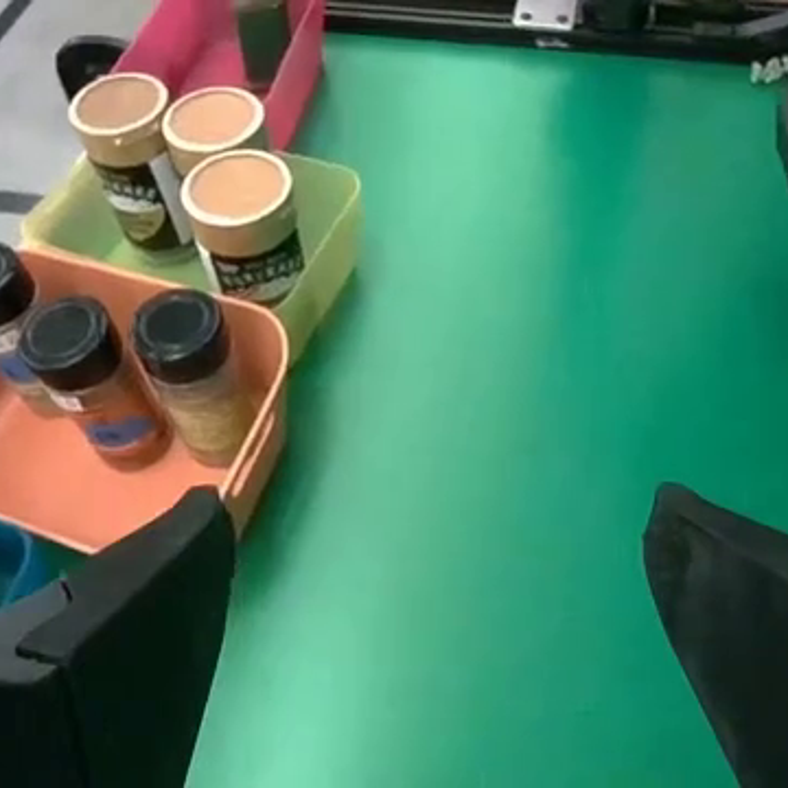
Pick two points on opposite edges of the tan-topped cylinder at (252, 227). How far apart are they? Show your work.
Physical span ≈ 5.4 cm
Edges: (194, 236), (296, 221)
Apparent span = sqrt((296 - 194)^2 + (236 - 221)^2) = 103 px
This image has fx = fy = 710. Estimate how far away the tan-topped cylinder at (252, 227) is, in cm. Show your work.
Distance from the camera = focal length * physical span / apparent span = 710 * 5.4 / 103 = 37.2 cm
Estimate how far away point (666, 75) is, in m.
0.588
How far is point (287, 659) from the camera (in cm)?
35.4
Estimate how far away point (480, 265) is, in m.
0.486
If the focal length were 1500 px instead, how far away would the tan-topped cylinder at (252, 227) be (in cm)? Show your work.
Distance from the camera = focal length * physical span / apparent span = 1500 * 5.4 / 103 = 78.6 cm
